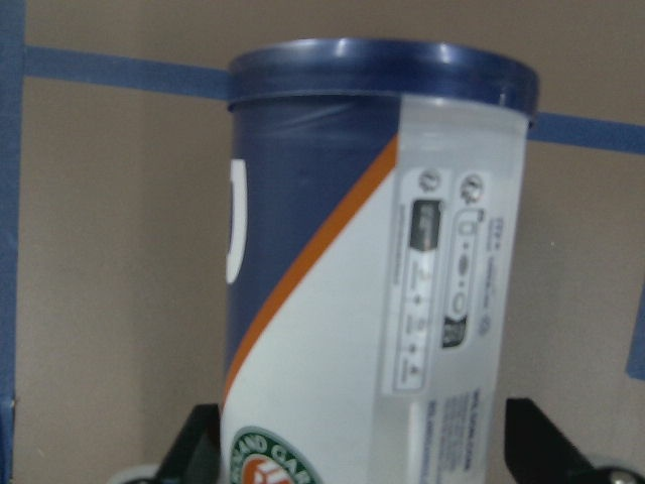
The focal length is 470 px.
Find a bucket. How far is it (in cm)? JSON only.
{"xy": [383, 222], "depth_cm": 9.0}
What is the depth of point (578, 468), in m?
0.110
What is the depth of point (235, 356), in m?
0.109
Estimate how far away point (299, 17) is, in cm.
15.5
